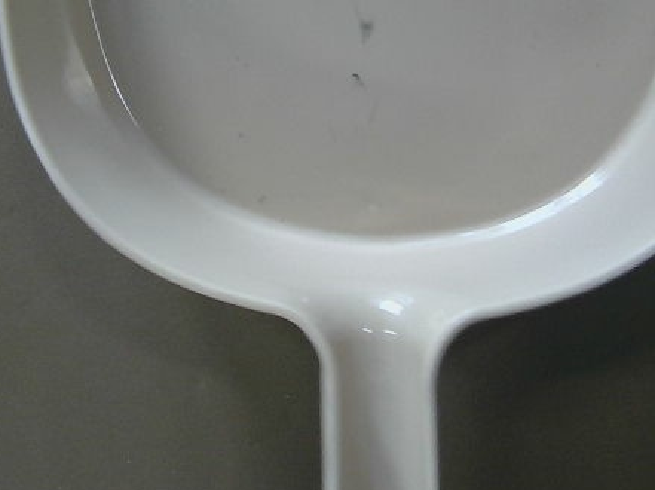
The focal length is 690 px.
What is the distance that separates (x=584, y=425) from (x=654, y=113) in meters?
0.111

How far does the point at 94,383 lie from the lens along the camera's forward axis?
0.822 ft

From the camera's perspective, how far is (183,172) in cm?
23.3

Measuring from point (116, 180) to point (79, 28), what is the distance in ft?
0.172

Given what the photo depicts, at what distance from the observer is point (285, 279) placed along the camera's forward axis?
0.723 feet

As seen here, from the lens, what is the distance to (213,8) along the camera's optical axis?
8.86 inches

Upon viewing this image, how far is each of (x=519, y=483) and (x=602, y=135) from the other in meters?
0.126

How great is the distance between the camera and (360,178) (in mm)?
230

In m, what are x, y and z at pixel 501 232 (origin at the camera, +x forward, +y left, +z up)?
(0.233, -0.059, 0.004)

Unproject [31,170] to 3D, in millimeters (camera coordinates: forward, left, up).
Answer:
(243, 105, 27)

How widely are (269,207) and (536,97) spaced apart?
0.096m

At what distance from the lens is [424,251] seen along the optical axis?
230 millimetres

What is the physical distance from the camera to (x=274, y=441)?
0.252 metres

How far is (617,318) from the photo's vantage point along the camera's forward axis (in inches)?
9.69

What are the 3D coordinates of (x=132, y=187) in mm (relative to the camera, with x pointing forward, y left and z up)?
(228, 64, 19)

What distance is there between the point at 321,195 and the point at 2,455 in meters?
0.151

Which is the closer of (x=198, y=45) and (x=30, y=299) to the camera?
(x=198, y=45)

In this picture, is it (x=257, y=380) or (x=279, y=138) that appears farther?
(x=257, y=380)

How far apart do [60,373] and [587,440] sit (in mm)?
190

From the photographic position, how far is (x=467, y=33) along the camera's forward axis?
0.224 meters
